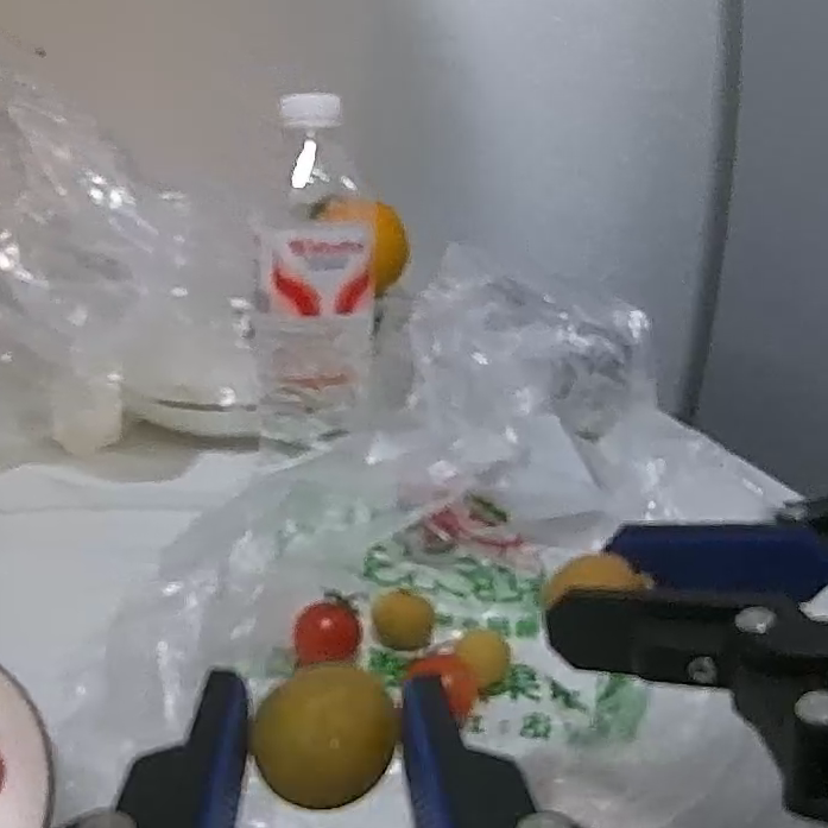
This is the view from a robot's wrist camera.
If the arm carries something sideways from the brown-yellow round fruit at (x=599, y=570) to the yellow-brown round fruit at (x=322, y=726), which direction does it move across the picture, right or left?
Left
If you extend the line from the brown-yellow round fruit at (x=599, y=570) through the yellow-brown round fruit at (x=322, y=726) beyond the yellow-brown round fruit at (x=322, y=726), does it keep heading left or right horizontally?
Left
